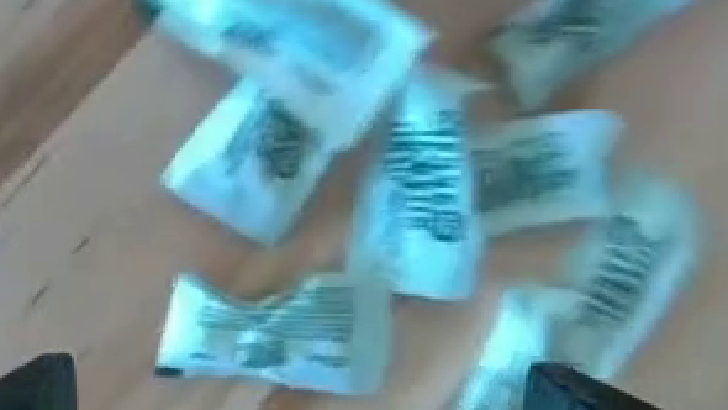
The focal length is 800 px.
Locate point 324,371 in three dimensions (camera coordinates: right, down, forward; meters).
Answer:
(-0.011, 0.044, 0.211)

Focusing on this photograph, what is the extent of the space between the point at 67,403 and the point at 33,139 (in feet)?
0.339

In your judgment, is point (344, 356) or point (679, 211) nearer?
point (344, 356)

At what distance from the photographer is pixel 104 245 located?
7.45 inches

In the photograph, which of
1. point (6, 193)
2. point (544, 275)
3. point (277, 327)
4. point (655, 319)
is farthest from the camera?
point (655, 319)

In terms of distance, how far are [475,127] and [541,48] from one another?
0.028 metres

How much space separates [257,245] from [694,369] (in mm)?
151

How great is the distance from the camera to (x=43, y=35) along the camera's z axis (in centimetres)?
17.9

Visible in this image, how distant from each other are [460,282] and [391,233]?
23 millimetres

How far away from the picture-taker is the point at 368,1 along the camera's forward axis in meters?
0.194

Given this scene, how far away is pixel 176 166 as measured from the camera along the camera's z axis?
0.194 meters

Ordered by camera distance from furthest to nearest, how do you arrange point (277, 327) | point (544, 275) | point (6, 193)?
point (544, 275), point (277, 327), point (6, 193)

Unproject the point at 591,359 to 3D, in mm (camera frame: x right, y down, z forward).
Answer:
(66, 46, 247)

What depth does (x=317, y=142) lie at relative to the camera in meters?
0.204

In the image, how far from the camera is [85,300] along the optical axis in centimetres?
18.8

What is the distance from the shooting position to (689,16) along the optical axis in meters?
0.252

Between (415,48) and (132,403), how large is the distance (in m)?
0.112

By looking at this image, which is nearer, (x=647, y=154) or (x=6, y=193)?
(x=6, y=193)

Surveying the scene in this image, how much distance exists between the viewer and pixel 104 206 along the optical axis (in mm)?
188

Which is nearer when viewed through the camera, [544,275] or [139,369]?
[139,369]

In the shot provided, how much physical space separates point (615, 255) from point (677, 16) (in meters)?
0.071

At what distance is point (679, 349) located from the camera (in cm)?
26.5

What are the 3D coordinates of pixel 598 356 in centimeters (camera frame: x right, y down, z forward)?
(6.8, 4.6, 24.8)
